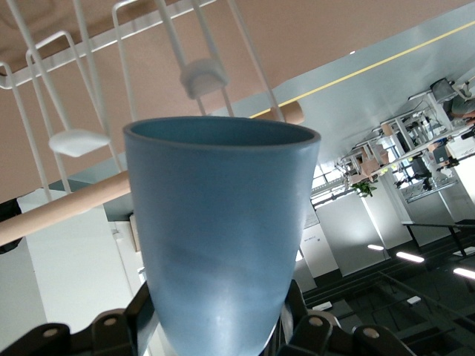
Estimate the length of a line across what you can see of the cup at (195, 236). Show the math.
Real size ~ 6.4 cm
Opposite edges: (139, 236), (300, 236)
Size in pixels = 300 - 139 = 161 px
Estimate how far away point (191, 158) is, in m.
0.085
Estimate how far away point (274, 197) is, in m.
0.097
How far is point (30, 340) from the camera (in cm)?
9.8
